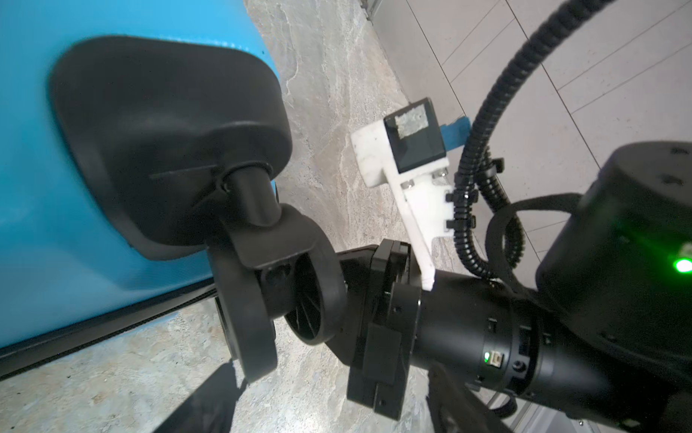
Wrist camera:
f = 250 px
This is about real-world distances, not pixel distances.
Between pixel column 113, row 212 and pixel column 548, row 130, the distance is 554 millimetres.
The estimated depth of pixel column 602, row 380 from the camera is 123 millimetres.
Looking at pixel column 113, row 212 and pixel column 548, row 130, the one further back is pixel column 548, row 130.
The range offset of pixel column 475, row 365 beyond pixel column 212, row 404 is 65 millimetres.
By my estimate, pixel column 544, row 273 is 134 millimetres from the camera.
